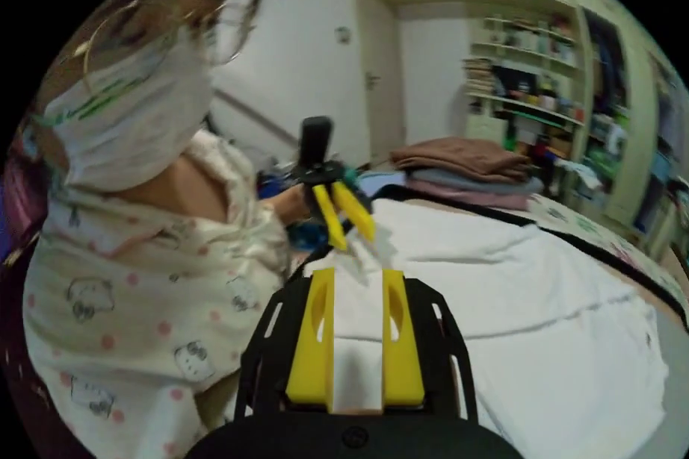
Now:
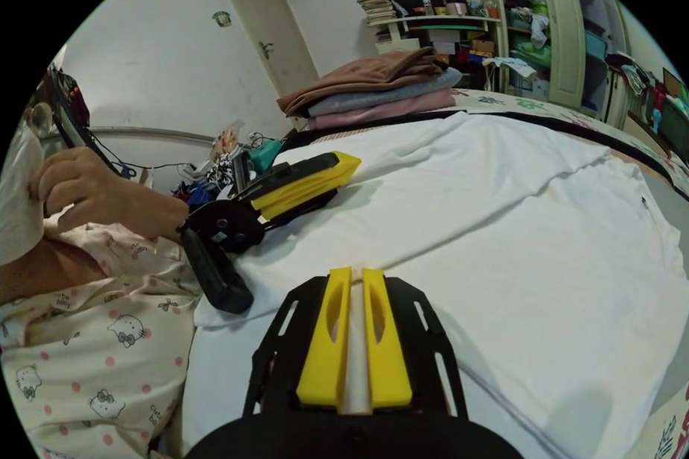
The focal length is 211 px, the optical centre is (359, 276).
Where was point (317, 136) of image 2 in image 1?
[412, 196]
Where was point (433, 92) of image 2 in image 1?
[514, 195]
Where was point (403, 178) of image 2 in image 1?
[482, 273]
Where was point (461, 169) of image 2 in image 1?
[523, 281]
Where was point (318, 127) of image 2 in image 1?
[414, 188]
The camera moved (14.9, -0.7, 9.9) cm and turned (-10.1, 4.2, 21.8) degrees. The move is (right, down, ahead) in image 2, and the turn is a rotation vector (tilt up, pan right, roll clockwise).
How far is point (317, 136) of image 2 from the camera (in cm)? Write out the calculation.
Same point in image 1: (412, 196)
Lens distortion: too large to triangulate
Depth ≈ 69.0 cm
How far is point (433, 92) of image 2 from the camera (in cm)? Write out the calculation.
Same point in image 1: (514, 195)
Lens distortion: too large to triangulate
Depth ≈ 60.7 cm
